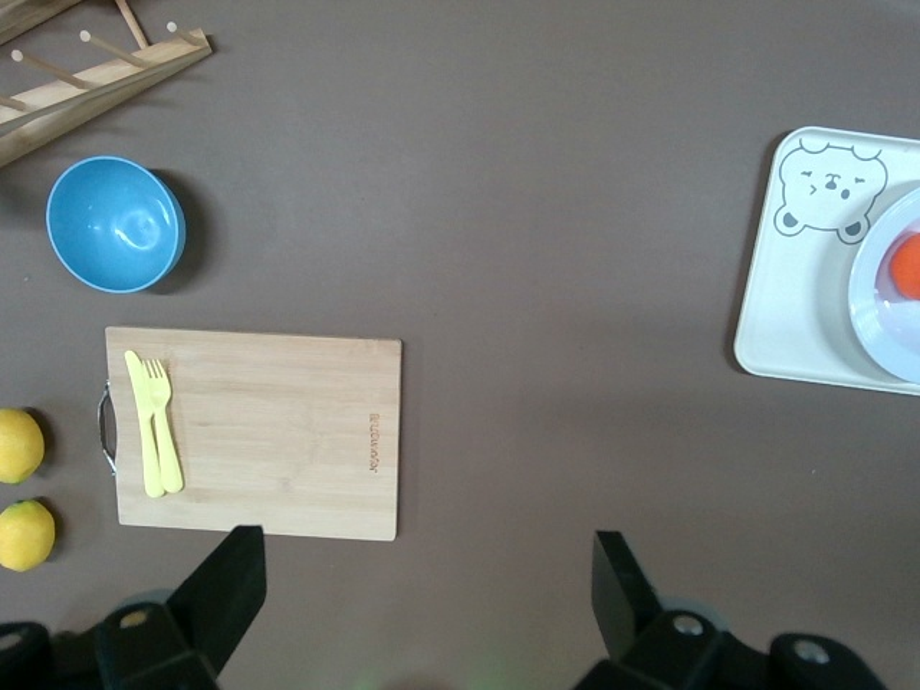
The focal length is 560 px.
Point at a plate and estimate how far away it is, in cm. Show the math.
Location: (883, 315)
Edge pixels: (884, 213), (884, 367)
Size in the image = 367 - 213 = 154 px
Actual size ≈ 16.8 cm
Depth = focal length * actual size / size in the image = 560 * 16.8 / 154 = 61.1 cm
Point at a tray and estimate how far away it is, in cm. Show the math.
Location: (835, 178)
Edge pixels: (825, 382), (857, 133)
Size in the image = sqrt((857 - 825)^2 + (382 - 133)^2) = 251 px
Actual size ≈ 26.8 cm
Depth = focal length * actual size / size in the image = 560 * 26.8 / 251 = 59.8 cm
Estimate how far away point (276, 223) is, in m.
0.606
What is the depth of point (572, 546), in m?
0.666
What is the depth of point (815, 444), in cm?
64.0
